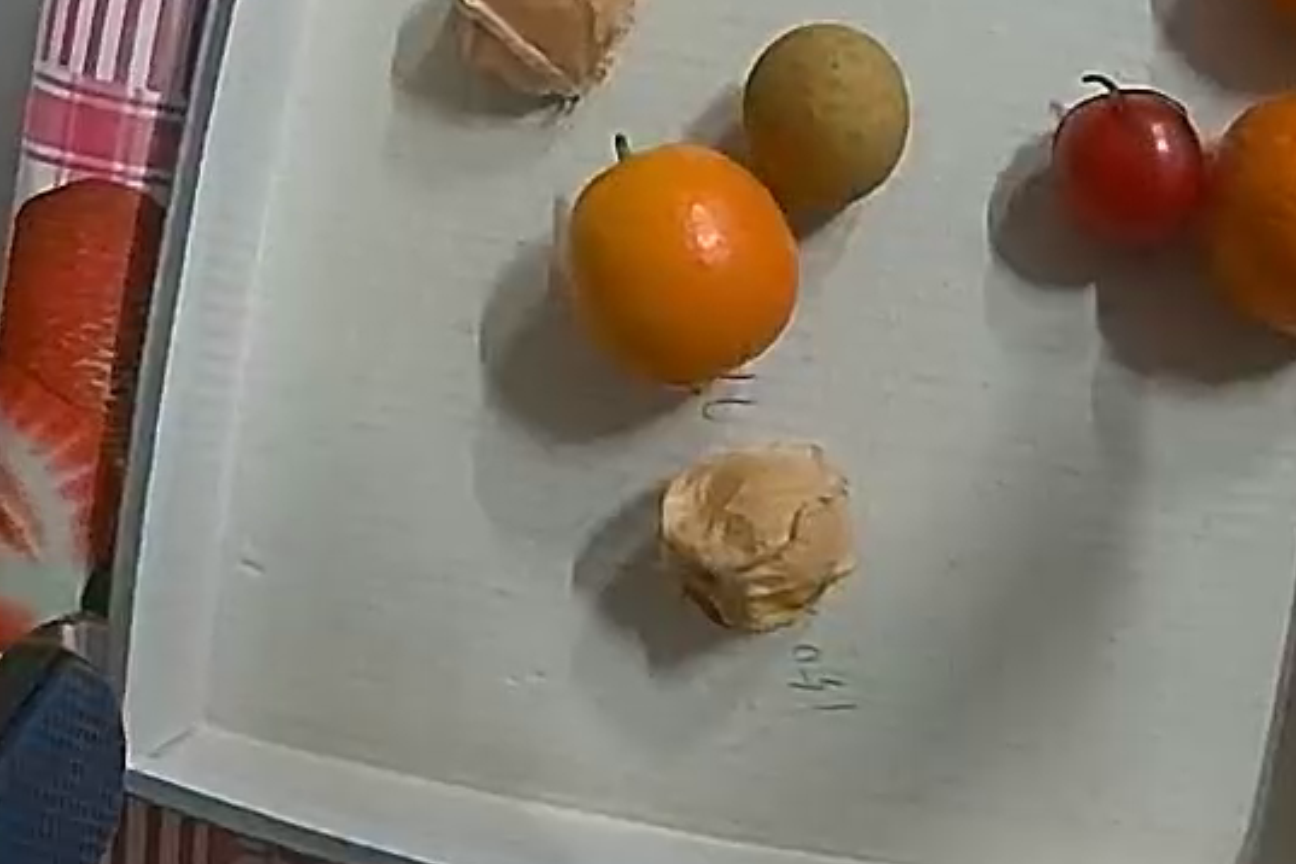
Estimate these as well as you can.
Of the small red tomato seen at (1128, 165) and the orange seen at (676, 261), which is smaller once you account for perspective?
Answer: The small red tomato.
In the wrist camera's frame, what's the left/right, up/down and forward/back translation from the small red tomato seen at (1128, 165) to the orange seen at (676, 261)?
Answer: 2.7in to the left / 0.6in down / 0.3in back.
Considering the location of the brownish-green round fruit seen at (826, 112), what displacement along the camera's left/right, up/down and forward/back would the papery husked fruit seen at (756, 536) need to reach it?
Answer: 0.4in to the right / 2.5in up / 0.3in forward.
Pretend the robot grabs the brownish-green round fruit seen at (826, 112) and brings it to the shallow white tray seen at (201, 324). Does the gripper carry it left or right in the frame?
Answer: Left.
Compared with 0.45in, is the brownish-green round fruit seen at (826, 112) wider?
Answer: Yes.
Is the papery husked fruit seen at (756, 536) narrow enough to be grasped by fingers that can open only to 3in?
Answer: Yes.
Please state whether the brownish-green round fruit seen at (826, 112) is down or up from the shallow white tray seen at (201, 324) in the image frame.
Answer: Up.
